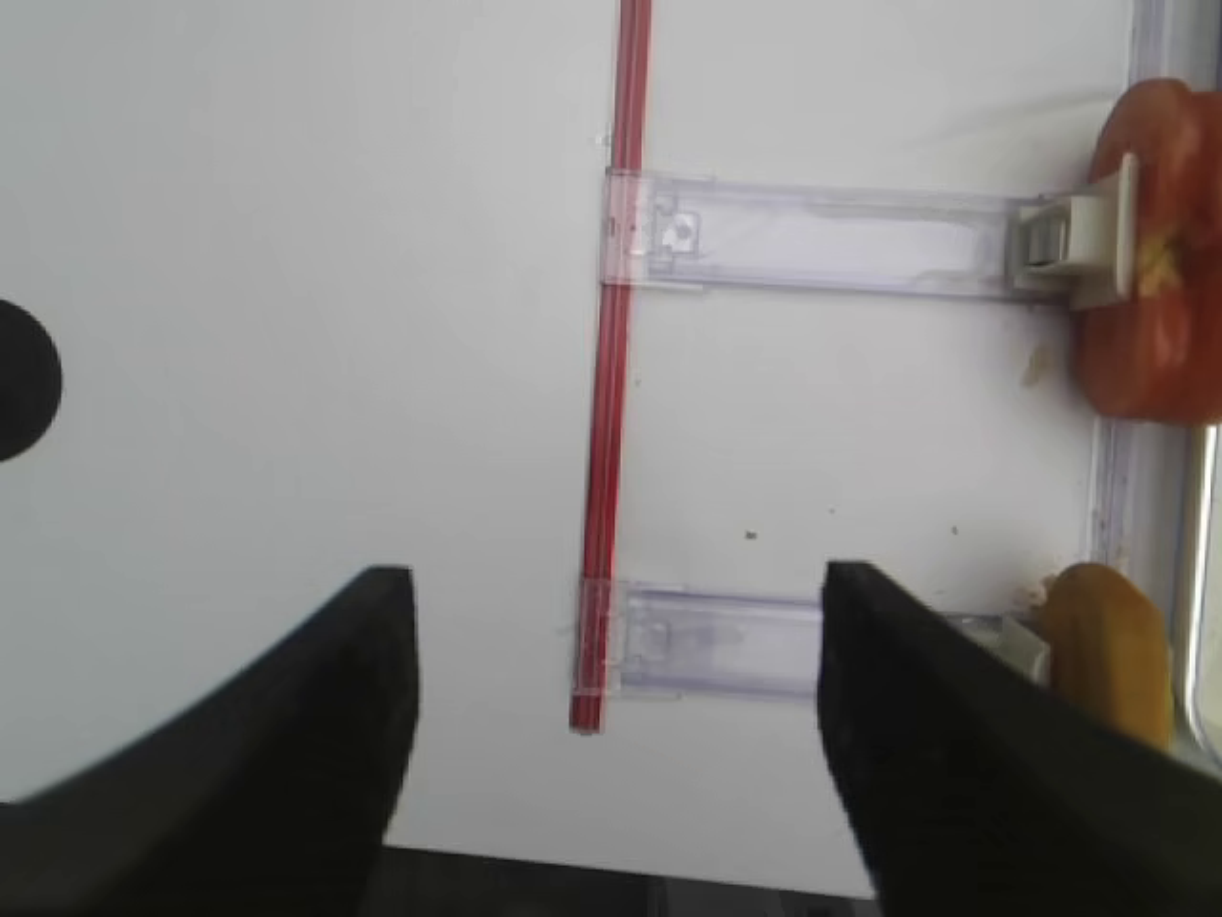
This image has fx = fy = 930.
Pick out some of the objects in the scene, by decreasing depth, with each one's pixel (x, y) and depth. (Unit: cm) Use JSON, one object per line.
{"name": "black round object", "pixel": [31, 375], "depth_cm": 33.2}
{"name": "clear plastic strip", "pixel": [659, 228], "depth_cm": 31.6}
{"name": "red strip", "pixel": [627, 149], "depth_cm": 31.6}
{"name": "red tomato", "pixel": [1156, 356], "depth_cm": 25.1}

